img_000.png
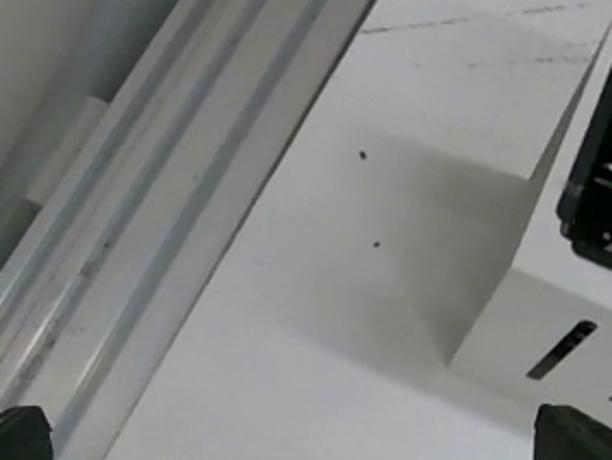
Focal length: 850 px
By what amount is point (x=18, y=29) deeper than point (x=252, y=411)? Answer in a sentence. Along the depth axis, point (x=18, y=29) lies beyond point (x=252, y=411) by 0.090 metres.
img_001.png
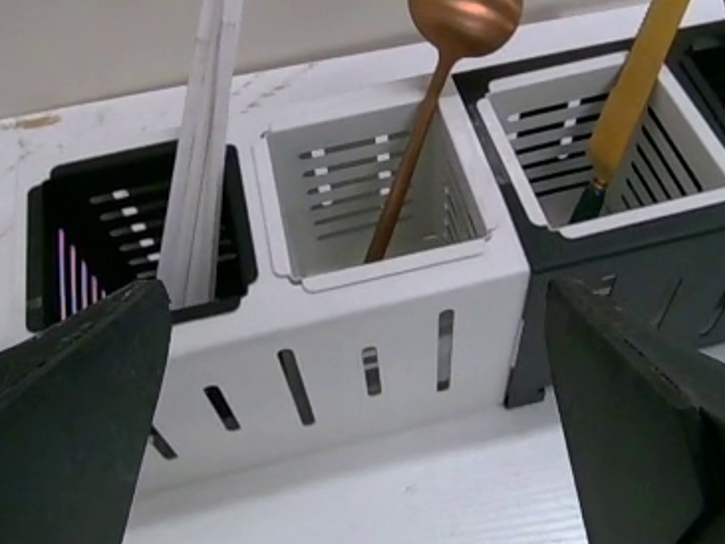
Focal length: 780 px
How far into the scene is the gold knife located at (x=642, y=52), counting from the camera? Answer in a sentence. From the viewpoint of this photo, the gold knife located at (x=642, y=52) is 0.318 metres away.
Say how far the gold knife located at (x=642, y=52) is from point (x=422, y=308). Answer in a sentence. The gold knife located at (x=642, y=52) and point (x=422, y=308) sit about 0.147 metres from each other.
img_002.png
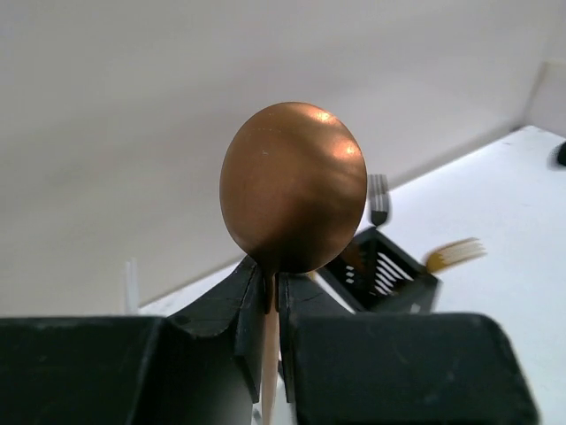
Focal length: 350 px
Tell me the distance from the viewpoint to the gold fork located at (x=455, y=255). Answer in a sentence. The camera's distance to the gold fork located at (x=455, y=255) comes out to 0.333 metres.
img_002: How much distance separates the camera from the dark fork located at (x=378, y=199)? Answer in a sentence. The estimated depth of the dark fork located at (x=378, y=199) from the camera is 0.403 metres.
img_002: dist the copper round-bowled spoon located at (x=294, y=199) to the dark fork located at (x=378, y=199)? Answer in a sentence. distance from the copper round-bowled spoon located at (x=294, y=199) to the dark fork located at (x=378, y=199) is roughly 0.321 metres
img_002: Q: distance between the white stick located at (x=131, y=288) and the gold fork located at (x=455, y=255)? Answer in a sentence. A string stretched from the white stick located at (x=131, y=288) to the gold fork located at (x=455, y=255) would measure 0.305 metres.
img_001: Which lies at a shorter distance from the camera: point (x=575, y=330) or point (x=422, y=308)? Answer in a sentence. Comparing point (x=575, y=330) with point (x=422, y=308), the nearer to the camera is point (x=575, y=330).
